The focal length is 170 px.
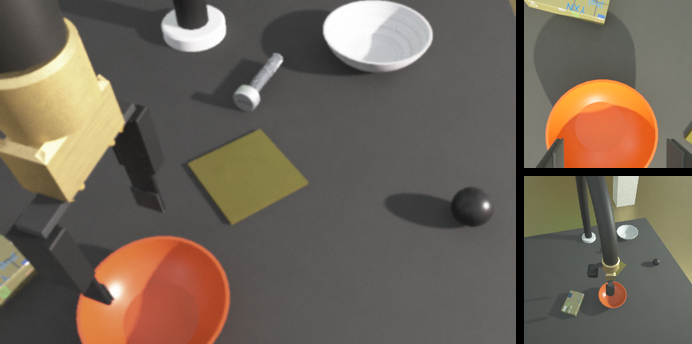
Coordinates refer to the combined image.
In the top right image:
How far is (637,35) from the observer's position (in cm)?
24.1

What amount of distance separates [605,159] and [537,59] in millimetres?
163

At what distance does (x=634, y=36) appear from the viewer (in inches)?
9.47

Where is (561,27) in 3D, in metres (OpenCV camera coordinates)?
(-0.062, -0.075, 0.230)

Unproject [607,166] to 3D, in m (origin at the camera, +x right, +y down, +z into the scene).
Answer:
(-0.001, 0.108, 0.227)

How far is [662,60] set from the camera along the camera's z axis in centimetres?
24.6

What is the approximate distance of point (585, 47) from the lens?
234 mm

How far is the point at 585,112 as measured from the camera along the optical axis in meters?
0.234

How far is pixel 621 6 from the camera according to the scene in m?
0.237

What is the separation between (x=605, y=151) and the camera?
23.8 cm

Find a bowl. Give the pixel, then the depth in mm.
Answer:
[604,126], 237 mm

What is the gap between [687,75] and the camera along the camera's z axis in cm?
25.0
